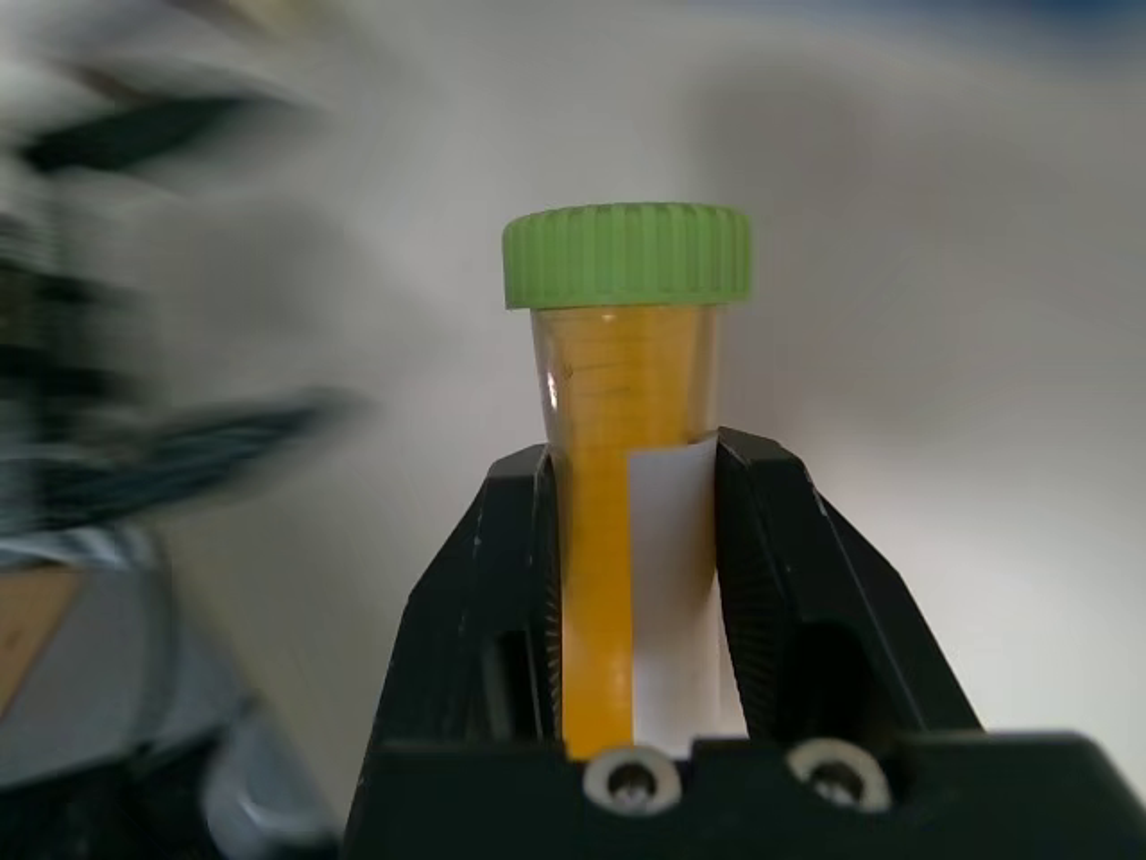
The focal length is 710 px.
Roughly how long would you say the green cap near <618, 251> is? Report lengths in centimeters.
~3.0 centimeters
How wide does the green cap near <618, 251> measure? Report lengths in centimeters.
~1.1 centimeters
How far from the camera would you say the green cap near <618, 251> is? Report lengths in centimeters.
~7.9 centimeters
